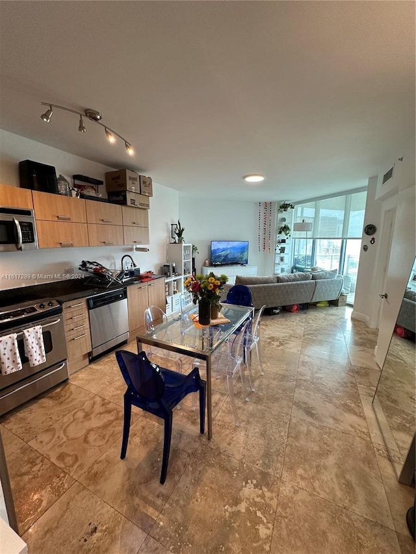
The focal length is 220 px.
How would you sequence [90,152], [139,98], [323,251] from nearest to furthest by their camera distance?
[139,98], [90,152], [323,251]

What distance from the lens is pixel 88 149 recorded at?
8.93 ft

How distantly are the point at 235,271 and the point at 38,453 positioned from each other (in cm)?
572

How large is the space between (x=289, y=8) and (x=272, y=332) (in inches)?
141

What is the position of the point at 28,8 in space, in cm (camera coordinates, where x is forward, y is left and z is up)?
(104, 86, 128)

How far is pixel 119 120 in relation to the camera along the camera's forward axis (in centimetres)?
199

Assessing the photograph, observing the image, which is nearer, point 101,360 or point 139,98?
point 139,98

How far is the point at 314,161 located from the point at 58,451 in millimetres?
4251

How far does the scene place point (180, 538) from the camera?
1.20 metres

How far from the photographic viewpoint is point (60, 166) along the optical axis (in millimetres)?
2807

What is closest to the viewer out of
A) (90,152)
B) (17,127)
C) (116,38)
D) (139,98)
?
(116,38)

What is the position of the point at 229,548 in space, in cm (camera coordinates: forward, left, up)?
(116, -12, -144)

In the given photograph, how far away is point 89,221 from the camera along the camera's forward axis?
287 centimetres

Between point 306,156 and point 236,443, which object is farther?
point 306,156

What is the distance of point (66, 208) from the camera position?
2596mm

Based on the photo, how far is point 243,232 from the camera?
274 inches

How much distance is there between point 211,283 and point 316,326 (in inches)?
115

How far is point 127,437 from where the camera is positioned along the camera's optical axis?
161cm

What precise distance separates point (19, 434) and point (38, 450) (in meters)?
0.29

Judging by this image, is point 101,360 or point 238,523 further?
point 101,360

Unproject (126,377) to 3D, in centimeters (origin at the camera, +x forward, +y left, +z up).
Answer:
(151, 56, -69)

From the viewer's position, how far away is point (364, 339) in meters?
3.46

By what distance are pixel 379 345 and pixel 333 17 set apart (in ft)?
10.3
